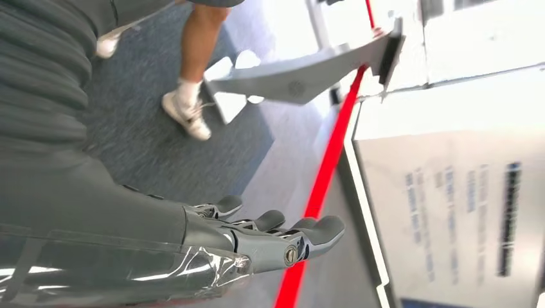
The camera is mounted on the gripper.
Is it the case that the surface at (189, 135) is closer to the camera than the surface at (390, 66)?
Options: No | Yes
No

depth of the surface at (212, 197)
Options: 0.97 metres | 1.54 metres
1.54 metres

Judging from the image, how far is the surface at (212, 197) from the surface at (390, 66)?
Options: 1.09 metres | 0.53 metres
1.09 metres

